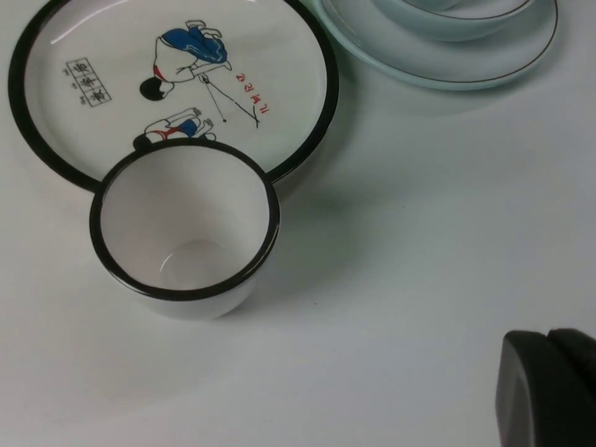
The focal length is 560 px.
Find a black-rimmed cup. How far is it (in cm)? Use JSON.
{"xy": [185, 212], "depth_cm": 27.9}
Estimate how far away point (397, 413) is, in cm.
28.3
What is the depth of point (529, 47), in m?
0.39
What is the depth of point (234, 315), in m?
0.29
